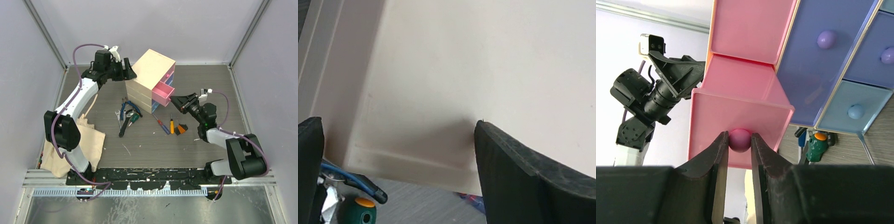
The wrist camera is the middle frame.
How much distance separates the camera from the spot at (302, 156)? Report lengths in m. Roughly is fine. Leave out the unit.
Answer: 0.11
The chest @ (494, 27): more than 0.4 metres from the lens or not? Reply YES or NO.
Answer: NO
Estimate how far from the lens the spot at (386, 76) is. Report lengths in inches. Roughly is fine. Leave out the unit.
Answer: 5
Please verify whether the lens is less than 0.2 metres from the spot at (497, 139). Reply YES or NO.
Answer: YES
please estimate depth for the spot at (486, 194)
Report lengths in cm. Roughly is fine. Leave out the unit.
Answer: 13
